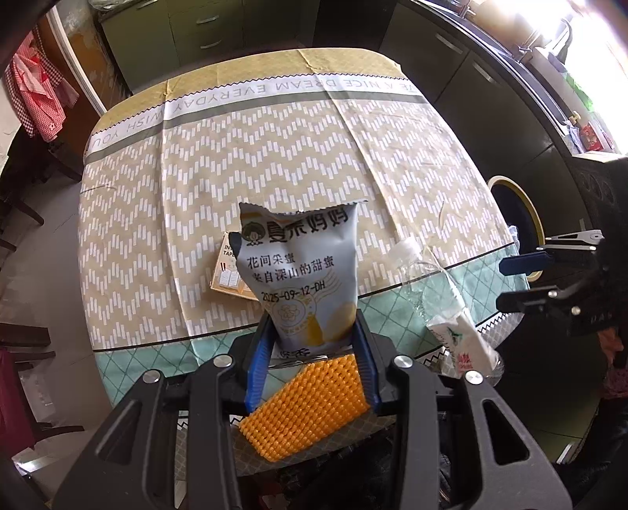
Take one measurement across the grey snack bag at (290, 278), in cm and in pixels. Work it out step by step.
True size: about 4.4 cm
Edges: (243, 279), (357, 277)
Size in the image = sqrt((357 - 243)^2 + (279 - 277)^2) = 114 px
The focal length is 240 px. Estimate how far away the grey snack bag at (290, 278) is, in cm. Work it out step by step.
Depth = focal length * true size / size in the image = 240 * 4.4 / 114 = 9.3 cm
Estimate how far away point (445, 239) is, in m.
0.264
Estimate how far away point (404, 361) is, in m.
0.075
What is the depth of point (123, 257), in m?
0.211
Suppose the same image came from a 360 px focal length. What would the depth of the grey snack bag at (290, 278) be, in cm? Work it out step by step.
Depth = focal length * true size / size in the image = 360 * 4.4 / 114 = 13.9 cm
